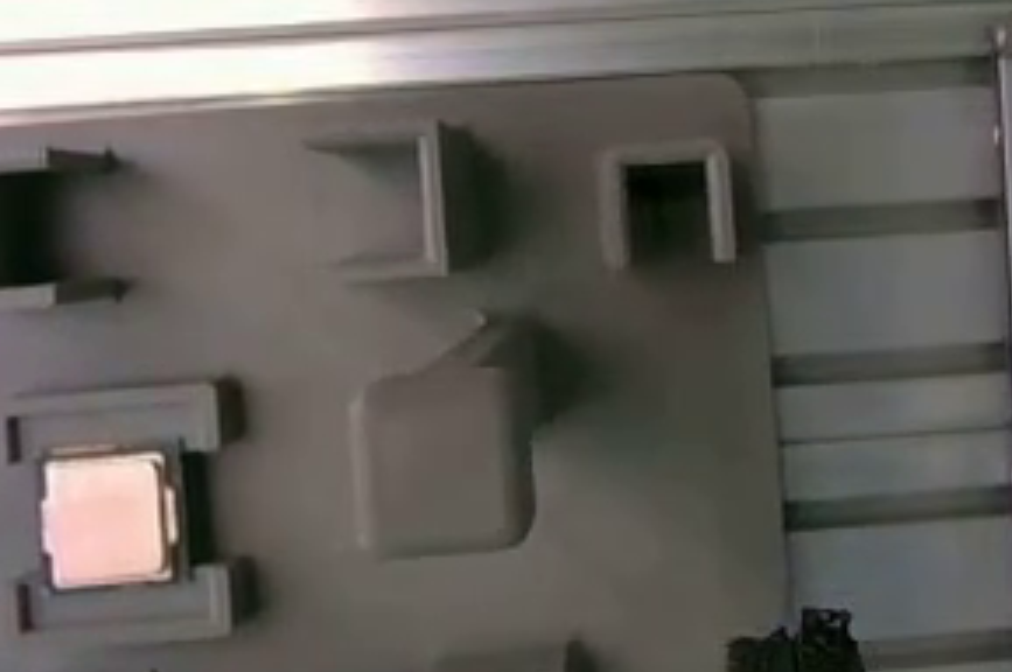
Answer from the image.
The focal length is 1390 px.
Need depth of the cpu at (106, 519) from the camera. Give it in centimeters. 35.1 cm.
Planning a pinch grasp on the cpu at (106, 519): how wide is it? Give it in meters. Just about 0.034 m.
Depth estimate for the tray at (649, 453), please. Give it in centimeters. Close to 37.3 cm.
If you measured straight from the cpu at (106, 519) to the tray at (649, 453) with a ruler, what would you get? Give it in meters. approx 0.140 m
